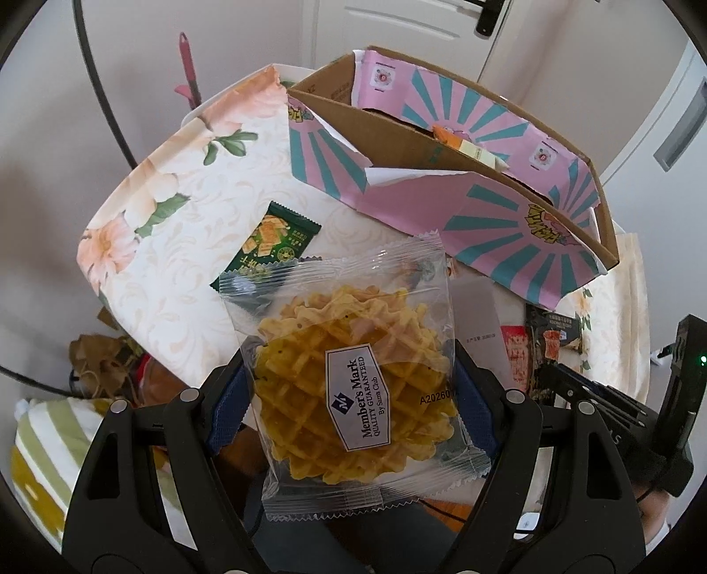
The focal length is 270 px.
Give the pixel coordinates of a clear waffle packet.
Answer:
(349,380)

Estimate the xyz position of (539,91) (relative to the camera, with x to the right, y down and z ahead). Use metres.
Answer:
(0.624, -0.599, 0.606)

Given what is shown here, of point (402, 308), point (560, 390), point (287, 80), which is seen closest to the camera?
point (402, 308)

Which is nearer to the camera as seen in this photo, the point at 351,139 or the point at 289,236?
the point at 351,139

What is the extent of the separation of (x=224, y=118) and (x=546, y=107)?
0.82m

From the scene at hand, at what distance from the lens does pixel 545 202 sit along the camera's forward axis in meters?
0.15

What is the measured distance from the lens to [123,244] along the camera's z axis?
20.6 centimetres

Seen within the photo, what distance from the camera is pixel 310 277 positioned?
0.421 feet

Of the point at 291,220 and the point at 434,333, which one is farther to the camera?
the point at 291,220

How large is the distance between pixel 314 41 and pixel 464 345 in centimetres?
134.1

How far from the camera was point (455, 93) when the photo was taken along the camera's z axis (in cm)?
25.7

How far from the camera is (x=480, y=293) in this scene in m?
0.20

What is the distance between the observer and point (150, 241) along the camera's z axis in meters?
0.21

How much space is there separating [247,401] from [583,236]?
0.24 metres

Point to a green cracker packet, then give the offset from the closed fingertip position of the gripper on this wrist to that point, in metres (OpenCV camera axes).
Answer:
[269, 243], offset (-0.069, -0.056, 0.088)

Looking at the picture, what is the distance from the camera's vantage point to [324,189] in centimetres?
25.8

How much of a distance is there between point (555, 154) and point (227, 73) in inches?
39.05

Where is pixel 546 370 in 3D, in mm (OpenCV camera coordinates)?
(160, 84, 173)

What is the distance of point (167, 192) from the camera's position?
0.24m
